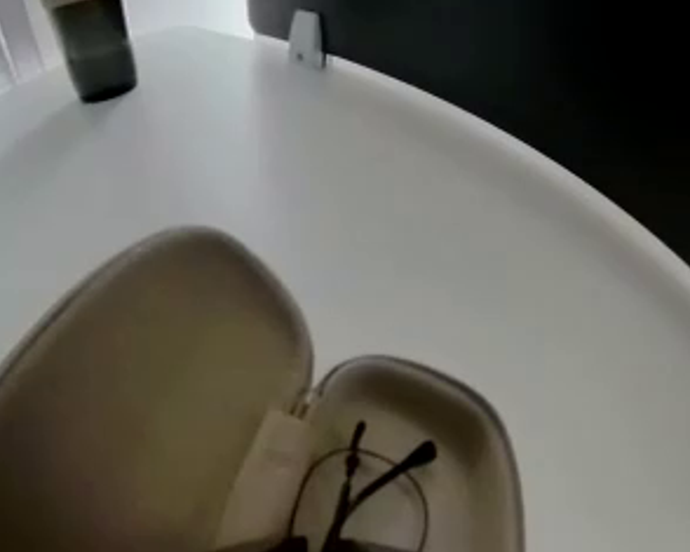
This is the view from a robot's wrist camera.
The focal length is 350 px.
pixel (402, 273) camera distance: 8 inches.
which nearer pixel (634, 405) or pixel (341, 393): Pixel (341, 393).
pixel (423, 135) depth: 12 inches.
depth at pixel (99, 177): 9 inches.
